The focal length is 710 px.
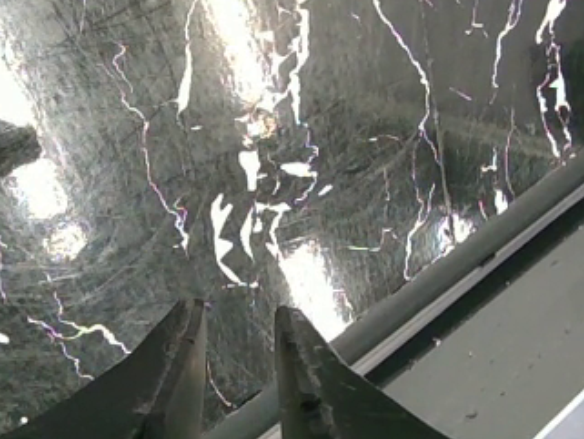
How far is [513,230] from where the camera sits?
350 millimetres

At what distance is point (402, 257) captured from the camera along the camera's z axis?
0.299 m

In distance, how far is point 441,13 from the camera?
0.267m

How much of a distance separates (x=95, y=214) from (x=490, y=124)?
0.178 m

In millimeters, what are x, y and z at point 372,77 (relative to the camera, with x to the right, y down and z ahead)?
(28, -50, 255)

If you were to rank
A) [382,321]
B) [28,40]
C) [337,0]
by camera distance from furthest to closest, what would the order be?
1. [382,321]
2. [337,0]
3. [28,40]

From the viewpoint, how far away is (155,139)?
20.9cm

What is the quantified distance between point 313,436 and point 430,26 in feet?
0.700

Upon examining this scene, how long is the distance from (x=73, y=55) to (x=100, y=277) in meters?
0.067

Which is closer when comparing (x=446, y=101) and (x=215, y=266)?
(x=215, y=266)

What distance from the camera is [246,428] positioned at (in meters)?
0.276

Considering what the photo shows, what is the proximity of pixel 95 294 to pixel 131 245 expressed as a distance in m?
0.019

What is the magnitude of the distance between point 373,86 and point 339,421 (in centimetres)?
18.8

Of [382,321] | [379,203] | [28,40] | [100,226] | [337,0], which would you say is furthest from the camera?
[382,321]

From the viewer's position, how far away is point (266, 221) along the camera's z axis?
9.68 inches

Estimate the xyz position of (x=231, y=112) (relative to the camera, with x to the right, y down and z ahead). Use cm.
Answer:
(-1.9, -3.4, 22.3)

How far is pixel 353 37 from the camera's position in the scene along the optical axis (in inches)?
9.61

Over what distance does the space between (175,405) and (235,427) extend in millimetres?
180

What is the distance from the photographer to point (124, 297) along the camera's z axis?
0.220 meters

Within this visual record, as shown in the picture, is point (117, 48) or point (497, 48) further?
point (497, 48)

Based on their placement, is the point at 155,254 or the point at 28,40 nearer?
the point at 28,40

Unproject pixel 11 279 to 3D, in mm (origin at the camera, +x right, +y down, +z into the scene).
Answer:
(-79, 17, 194)

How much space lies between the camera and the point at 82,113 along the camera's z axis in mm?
192
